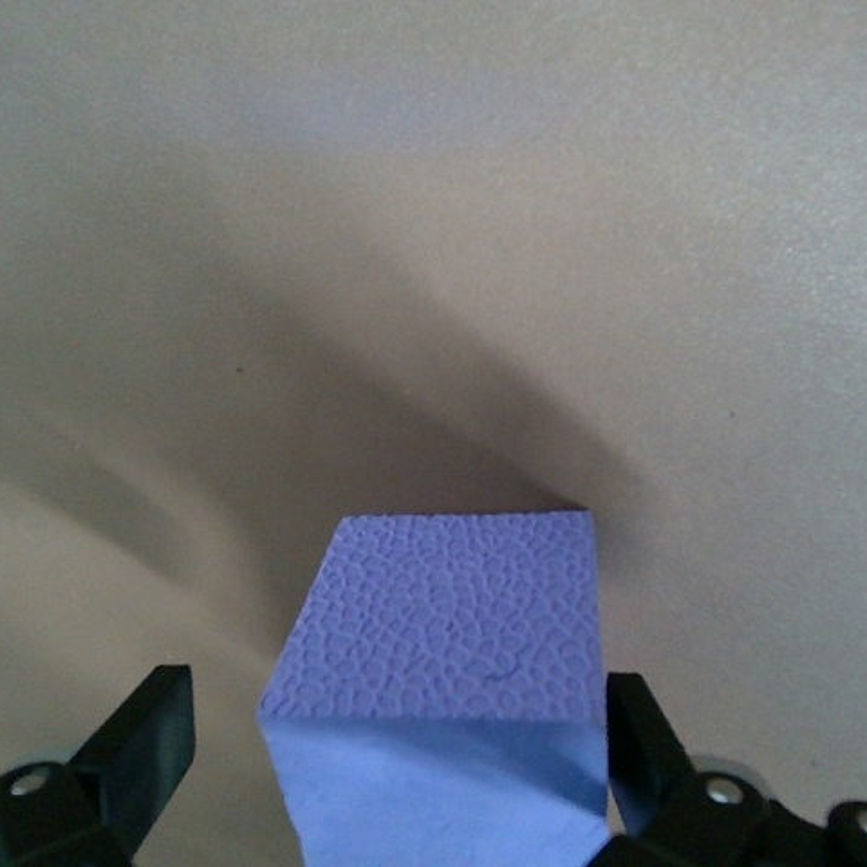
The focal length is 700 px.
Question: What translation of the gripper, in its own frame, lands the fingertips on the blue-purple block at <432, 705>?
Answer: 0.008 m to the right / 0.024 m up / 0.048 m back.

